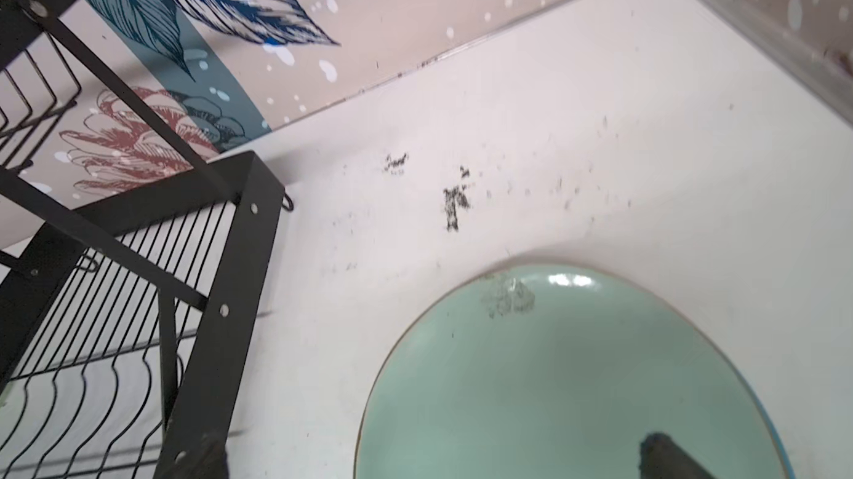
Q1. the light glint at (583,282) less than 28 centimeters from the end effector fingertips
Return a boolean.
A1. True

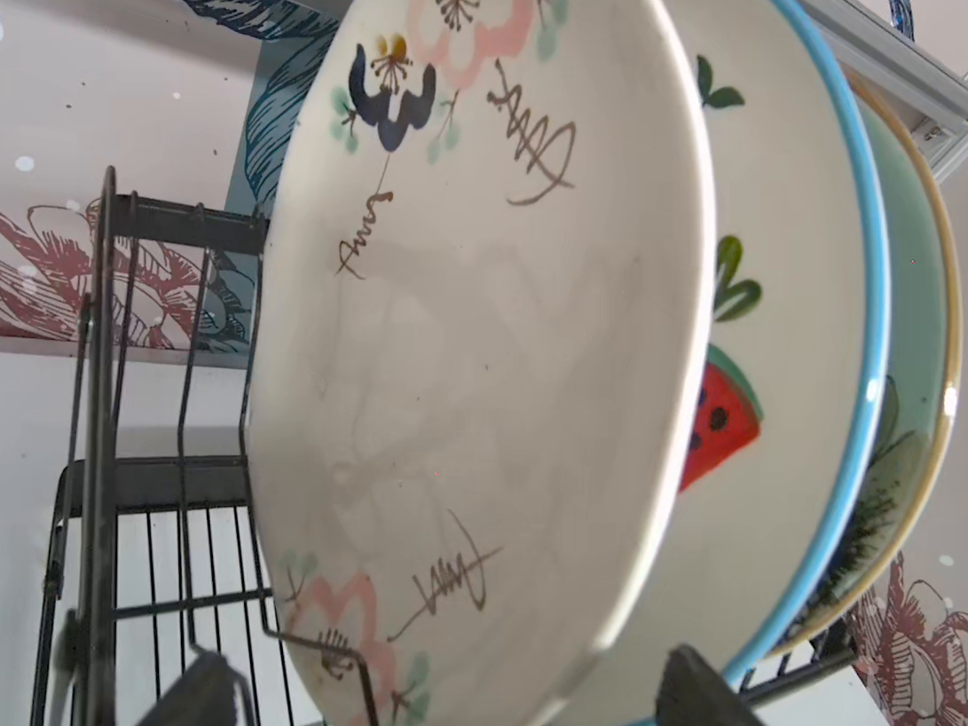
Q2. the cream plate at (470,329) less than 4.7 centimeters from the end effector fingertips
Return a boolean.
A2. False

